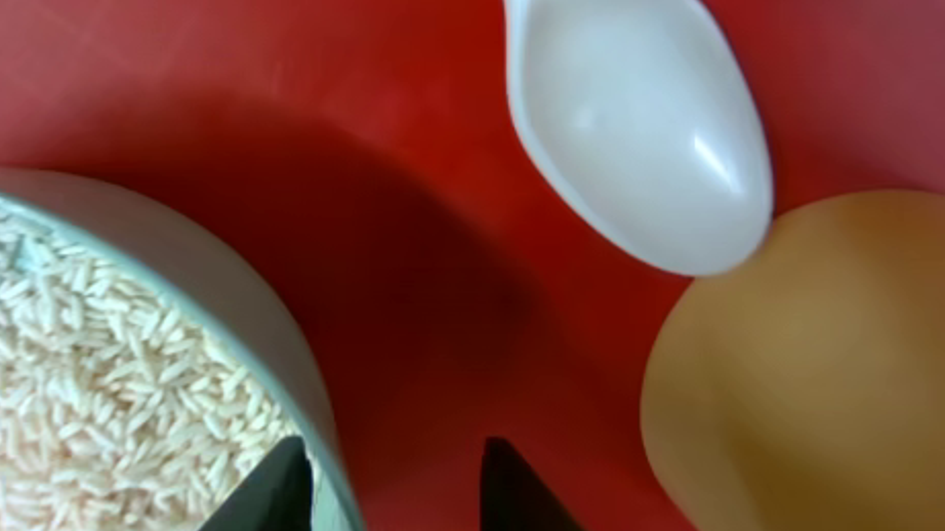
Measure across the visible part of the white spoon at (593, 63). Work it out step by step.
Actual size ≈ 3.3 cm
Endpoints: (509, 90), (716, 24)
Size in the image = √((716 − 509)² + (90 − 24)²) = 217 px
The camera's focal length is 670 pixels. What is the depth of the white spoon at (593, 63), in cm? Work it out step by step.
Depth = focal length × actual size / size in the image = 670 × 3.3 / 217 = 10.2 cm
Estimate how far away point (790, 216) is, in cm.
11.0
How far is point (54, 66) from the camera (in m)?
0.11
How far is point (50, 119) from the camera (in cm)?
11.2
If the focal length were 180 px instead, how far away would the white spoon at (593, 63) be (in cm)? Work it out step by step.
Depth = focal length × actual size / size in the image = 180 × 3.3 / 217 = 2.7 cm
